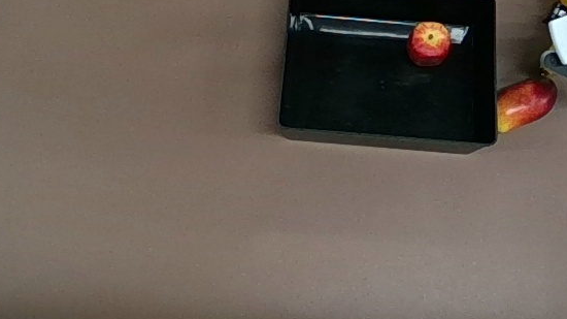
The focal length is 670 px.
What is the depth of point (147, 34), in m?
1.140
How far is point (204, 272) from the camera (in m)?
1.014
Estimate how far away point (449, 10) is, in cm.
110.6
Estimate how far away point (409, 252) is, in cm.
102.7
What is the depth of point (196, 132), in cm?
108.5
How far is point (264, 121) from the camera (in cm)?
108.9
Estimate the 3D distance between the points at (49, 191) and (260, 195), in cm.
32.9
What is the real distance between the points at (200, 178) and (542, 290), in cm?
54.5
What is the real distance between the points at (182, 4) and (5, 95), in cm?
32.7
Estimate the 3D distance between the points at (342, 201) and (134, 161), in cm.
33.5
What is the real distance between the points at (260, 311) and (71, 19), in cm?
57.3
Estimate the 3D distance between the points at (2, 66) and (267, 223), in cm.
51.1
